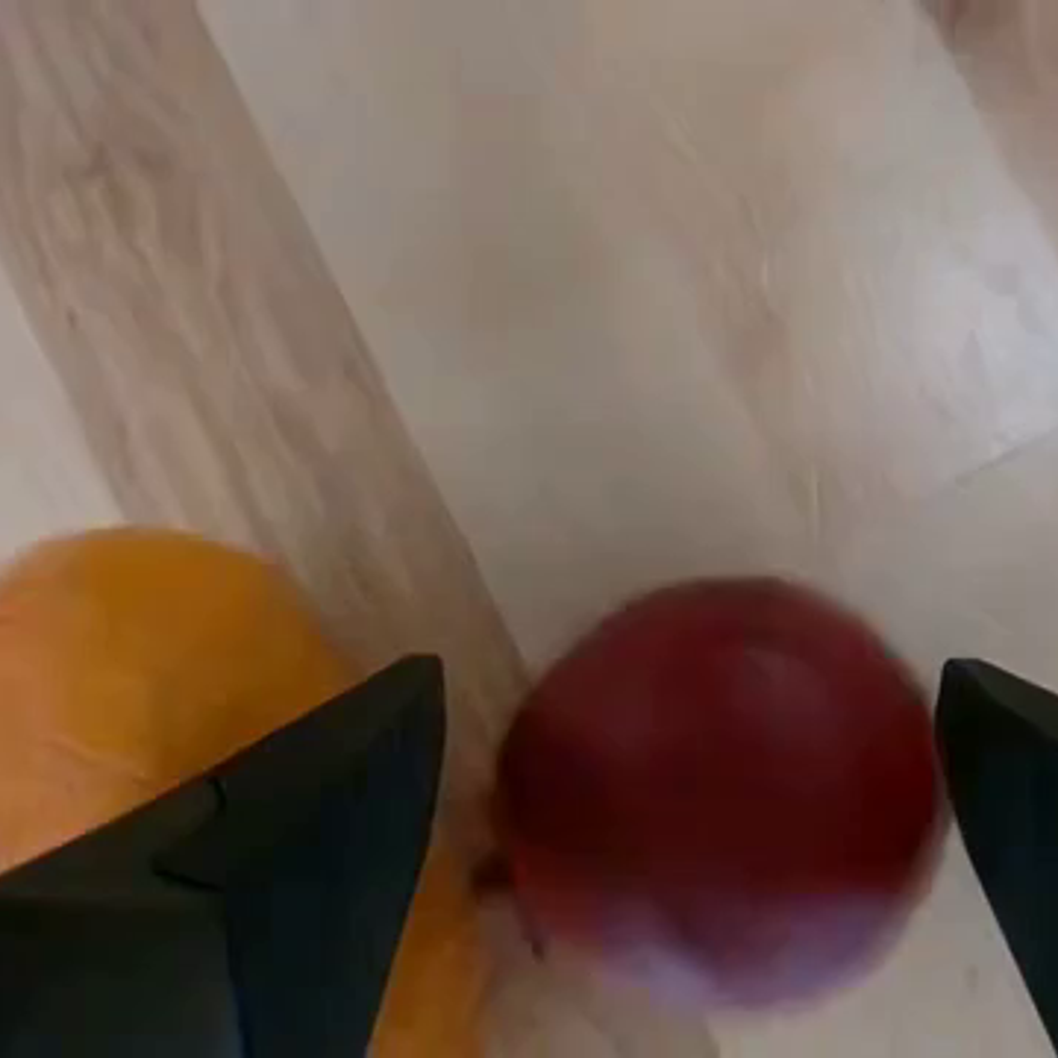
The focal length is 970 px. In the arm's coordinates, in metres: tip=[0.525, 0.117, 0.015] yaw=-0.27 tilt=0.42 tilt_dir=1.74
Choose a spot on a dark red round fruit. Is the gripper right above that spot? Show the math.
Dark red round fruit: pixel (724, 792)
Where the gripper would land: (697, 699)
Offset right in the picture ~ 0.004 m
Offset up in the picture ~ -0.007 m
Picture right, in the arm's axes = (cos(yaw), sin(yaw)) = (cos(-0.27), sin(-0.27)) = (0.964, -0.267)
Picture up, in the arm's axes = (-sin(yaw), cos(yaw)) = (0.267, 0.964)
Move = offset right * picture right + offset up * picture up = 0.004 * (0.964, -0.267) + (-0.007) * (0.267, 0.964) = (0.002, -0.008) m
Goal = tip + move = (0.525, 0.117) + (0.002, -0.008) = (0.527, 0.109) m
Length of the move = sqrt(0.002**2 + (-0.008)**2) = 0.008 m
Lined up (within 0.02 m)? 0.008 < 0.02, so yes
